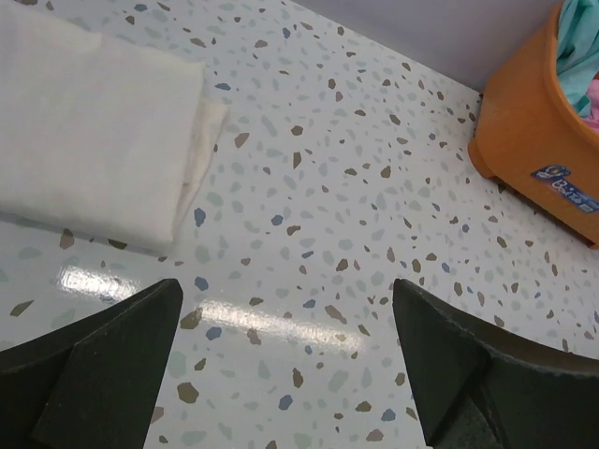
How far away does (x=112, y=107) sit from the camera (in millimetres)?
361

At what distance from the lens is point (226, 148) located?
43.6 centimetres

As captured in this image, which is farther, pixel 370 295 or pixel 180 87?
pixel 370 295

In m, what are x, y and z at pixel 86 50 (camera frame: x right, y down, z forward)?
(-0.231, -0.187, 0.380)

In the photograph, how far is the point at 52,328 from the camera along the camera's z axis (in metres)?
0.312

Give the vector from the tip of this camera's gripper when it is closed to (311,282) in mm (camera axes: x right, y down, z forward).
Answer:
(15, 39, 269)

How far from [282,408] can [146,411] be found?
0.273m

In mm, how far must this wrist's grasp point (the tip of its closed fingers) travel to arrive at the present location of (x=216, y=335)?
241

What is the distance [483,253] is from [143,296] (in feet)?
1.714

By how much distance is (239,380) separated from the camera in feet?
1.158

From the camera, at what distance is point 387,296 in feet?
1.467

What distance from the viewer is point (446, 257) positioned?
50.5 centimetres

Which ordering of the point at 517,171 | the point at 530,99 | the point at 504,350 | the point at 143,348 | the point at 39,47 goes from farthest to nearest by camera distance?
1. the point at 517,171
2. the point at 530,99
3. the point at 39,47
4. the point at 143,348
5. the point at 504,350

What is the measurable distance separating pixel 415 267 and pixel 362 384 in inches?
6.52

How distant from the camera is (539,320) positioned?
0.530 m

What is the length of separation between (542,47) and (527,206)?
245mm

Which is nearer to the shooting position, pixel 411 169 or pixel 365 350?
pixel 365 350

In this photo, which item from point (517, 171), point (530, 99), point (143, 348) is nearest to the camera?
point (143, 348)

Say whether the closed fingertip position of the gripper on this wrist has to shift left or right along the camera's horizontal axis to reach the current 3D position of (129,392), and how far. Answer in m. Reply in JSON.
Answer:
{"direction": "left", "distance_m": 0.042}

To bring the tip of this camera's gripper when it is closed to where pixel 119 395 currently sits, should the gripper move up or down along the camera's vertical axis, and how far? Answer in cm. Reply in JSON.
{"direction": "down", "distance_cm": 2.1}

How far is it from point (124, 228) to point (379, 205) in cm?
31.3

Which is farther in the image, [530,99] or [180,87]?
[530,99]

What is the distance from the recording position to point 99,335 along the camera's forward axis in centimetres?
8.9

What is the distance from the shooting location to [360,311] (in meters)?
0.428

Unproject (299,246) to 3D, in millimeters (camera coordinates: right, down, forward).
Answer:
(-6, 22, 427)

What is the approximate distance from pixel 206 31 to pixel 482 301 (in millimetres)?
528

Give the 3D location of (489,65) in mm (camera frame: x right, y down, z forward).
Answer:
(333, -294, 652)
